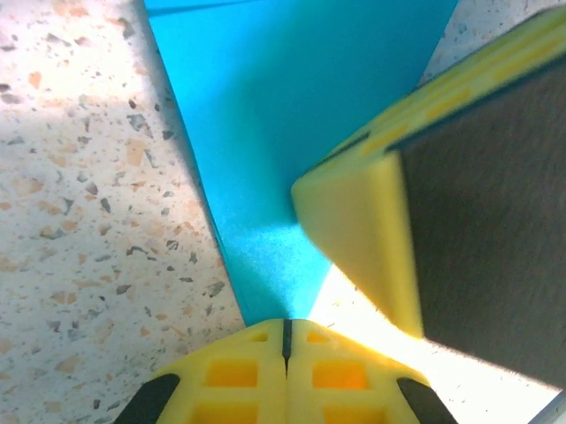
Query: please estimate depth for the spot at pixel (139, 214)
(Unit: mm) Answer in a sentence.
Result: Seen from the camera, the spot at pixel (139, 214) lies at a depth of 73 millimetres.
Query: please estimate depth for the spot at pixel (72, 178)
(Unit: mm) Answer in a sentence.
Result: Seen from the camera, the spot at pixel (72, 178) lies at a depth of 67 millimetres.
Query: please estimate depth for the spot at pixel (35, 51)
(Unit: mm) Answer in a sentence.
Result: Seen from the camera, the spot at pixel (35, 51) lies at a depth of 61 millimetres.
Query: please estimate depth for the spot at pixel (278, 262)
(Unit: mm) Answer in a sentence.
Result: Seen from the camera, the spot at pixel (278, 262) lies at a depth of 89 millimetres.
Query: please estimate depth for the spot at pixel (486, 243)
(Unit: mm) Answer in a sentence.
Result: Seen from the camera, the spot at pixel (486, 243) lies at a depth of 49 millimetres.
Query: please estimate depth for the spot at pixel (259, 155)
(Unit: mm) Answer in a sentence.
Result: Seen from the camera, the spot at pixel (259, 155) lies at a depth of 82 millimetres.
